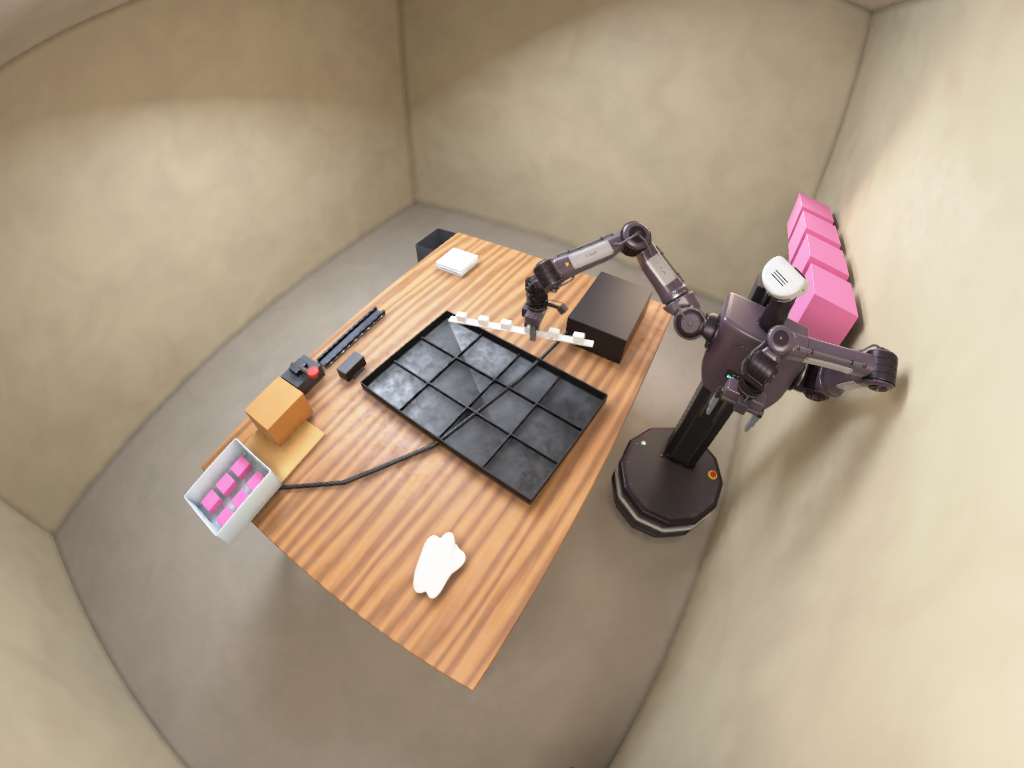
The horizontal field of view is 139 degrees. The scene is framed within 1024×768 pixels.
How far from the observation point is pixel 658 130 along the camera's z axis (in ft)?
7.841

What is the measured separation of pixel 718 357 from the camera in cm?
114.4

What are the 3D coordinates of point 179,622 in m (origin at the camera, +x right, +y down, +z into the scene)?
(-1.688, 1.211, 1.427)

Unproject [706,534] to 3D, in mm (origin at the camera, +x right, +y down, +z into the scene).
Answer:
(979, 757, 1880)

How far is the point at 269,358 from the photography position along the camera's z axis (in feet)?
8.411

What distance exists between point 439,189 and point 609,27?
2.217 m

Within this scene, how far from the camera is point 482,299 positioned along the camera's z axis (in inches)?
71.32

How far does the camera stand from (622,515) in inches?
75.52

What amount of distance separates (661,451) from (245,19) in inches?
138.12

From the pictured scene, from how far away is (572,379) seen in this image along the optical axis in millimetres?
1495

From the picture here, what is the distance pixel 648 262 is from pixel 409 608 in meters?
1.182

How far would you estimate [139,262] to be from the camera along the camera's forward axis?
5.844ft

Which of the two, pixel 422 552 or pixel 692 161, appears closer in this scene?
pixel 422 552

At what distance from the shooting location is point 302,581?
1676mm

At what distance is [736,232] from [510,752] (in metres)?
3.323

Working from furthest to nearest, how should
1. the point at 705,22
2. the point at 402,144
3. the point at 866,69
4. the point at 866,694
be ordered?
1. the point at 402,144
2. the point at 705,22
3. the point at 866,69
4. the point at 866,694

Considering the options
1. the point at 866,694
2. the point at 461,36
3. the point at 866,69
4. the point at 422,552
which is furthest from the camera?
the point at 461,36

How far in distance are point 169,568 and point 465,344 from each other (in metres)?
2.029

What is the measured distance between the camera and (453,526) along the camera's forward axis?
1170 millimetres

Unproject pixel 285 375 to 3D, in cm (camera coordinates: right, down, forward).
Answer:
(-85.4, -3.2, 143.7)

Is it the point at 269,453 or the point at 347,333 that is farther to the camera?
the point at 347,333

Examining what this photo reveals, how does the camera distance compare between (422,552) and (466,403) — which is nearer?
(422,552)

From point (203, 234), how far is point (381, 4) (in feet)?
7.447
